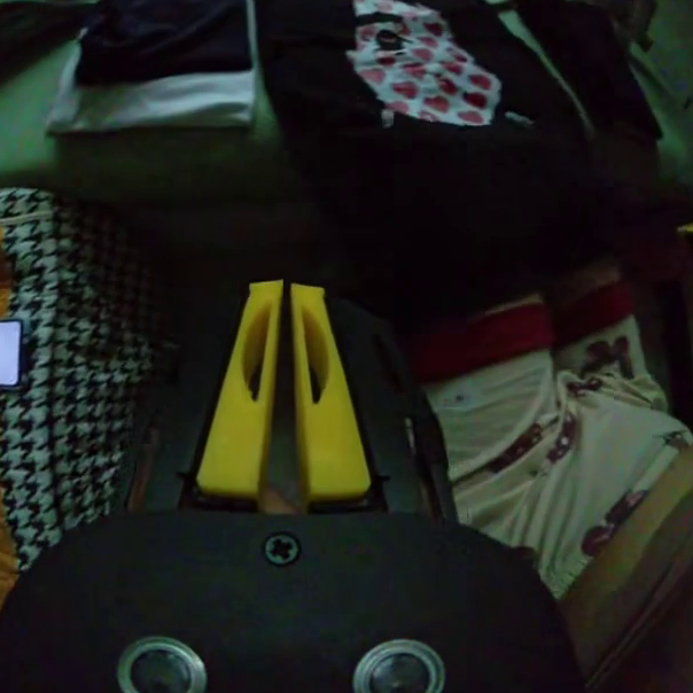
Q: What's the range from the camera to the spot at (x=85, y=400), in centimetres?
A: about 31.6 centimetres
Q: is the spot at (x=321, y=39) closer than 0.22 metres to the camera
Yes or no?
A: no
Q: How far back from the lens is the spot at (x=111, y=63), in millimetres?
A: about 210 millimetres
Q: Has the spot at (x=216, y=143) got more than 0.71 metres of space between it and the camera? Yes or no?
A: no
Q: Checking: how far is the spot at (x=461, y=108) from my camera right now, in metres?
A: about 0.350 metres
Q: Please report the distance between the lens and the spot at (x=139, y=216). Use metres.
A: about 0.388 metres
